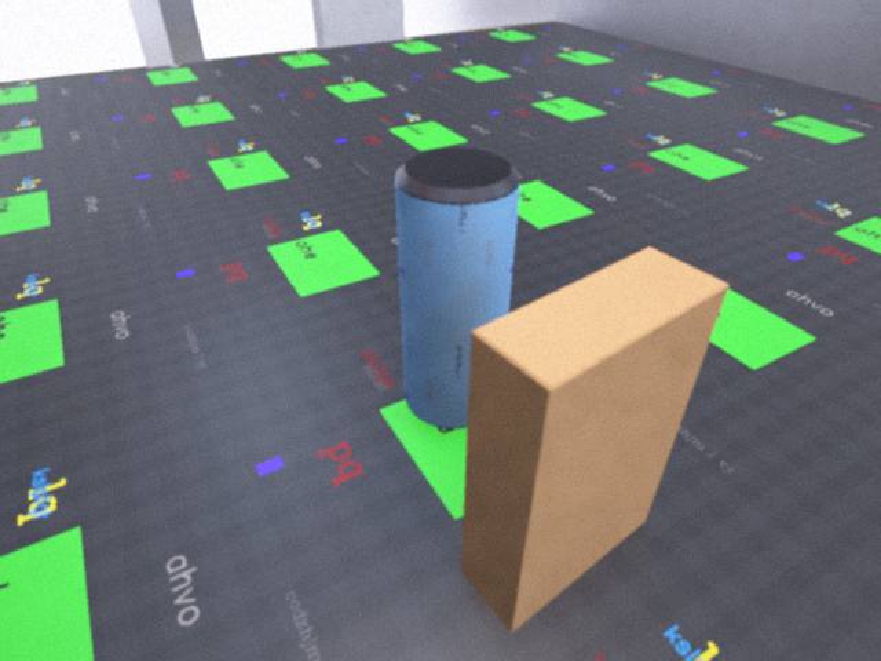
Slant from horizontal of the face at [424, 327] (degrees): 90
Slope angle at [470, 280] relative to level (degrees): 90
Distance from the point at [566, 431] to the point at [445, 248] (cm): 10
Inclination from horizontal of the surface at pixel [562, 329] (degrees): 0
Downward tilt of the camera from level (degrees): 37
